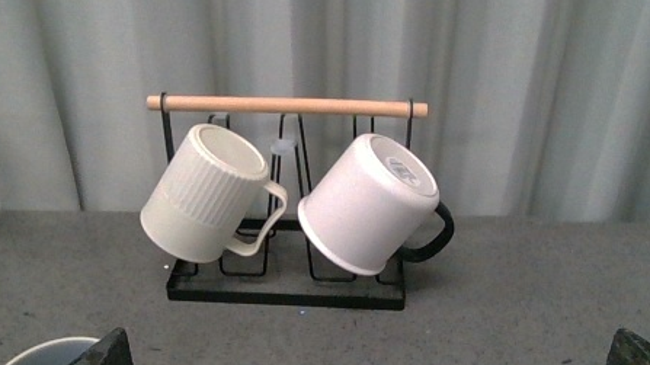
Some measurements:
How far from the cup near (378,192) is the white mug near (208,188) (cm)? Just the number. 13.5
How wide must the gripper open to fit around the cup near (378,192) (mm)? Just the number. 112
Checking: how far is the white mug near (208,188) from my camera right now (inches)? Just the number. 18.3
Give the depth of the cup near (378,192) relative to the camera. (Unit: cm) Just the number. 44.7
